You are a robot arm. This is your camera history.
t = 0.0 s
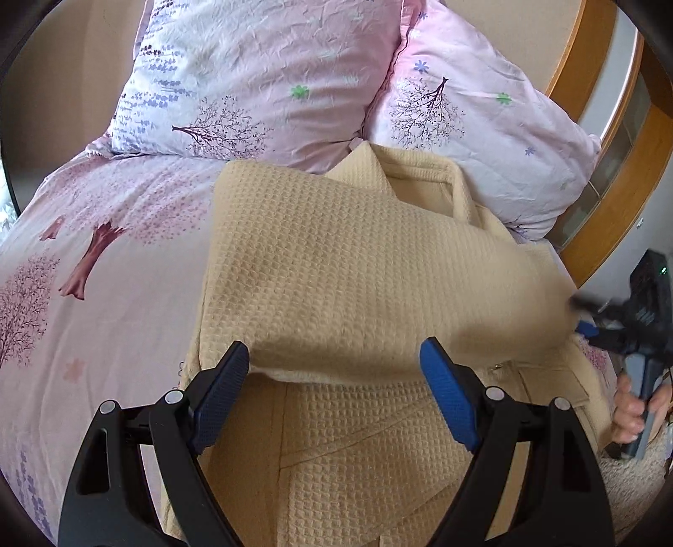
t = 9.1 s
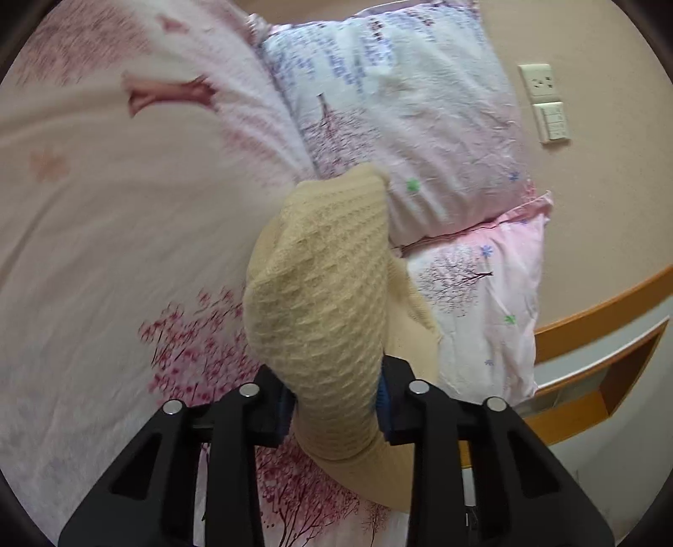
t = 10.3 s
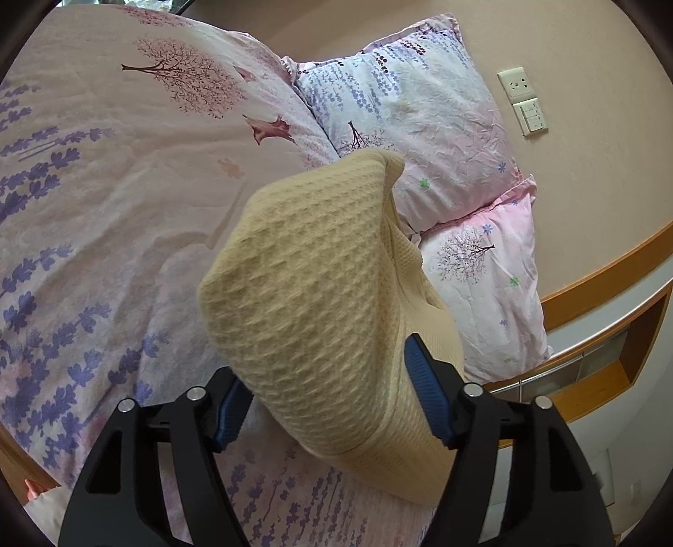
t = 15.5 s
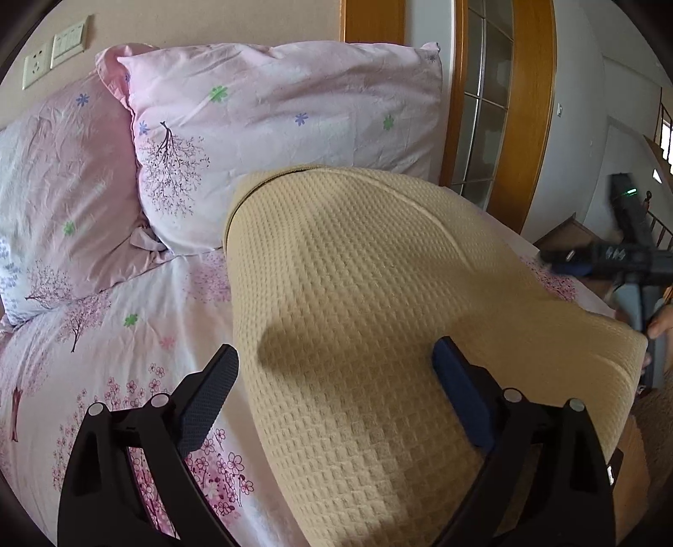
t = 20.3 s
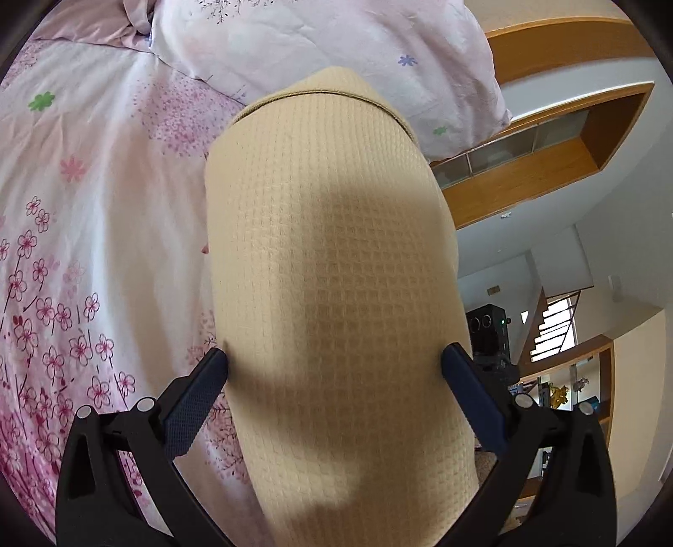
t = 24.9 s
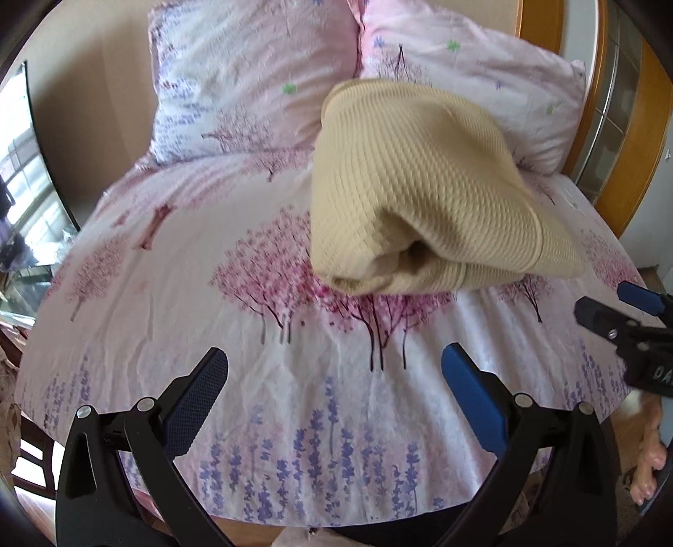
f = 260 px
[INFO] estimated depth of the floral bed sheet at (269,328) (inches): 8.2
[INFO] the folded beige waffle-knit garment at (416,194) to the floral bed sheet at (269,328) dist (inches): 6.0
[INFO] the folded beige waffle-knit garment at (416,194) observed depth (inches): 5.5
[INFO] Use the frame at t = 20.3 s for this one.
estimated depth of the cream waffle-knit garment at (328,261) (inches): 4.2
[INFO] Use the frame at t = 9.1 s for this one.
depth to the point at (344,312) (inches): 3.3
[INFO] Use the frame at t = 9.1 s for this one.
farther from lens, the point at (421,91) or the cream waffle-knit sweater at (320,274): point at (421,91)
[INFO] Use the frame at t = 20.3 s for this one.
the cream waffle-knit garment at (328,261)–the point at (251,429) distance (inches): 3.2
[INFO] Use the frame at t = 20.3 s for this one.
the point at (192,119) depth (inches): 6.9
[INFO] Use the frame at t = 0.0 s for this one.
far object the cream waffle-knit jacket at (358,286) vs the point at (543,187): point at (543,187)
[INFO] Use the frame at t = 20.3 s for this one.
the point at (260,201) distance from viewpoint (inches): 4.6
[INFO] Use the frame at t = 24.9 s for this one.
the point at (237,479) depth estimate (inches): 5.0
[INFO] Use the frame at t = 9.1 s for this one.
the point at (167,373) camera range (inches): 3.6
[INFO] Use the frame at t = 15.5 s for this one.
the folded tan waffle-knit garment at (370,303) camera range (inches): 4.8
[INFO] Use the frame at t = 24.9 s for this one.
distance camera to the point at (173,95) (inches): 13.1
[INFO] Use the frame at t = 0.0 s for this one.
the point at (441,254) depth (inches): 7.0
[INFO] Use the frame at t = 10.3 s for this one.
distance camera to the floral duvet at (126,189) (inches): 3.3
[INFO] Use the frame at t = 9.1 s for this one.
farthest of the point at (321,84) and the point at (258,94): point at (321,84)
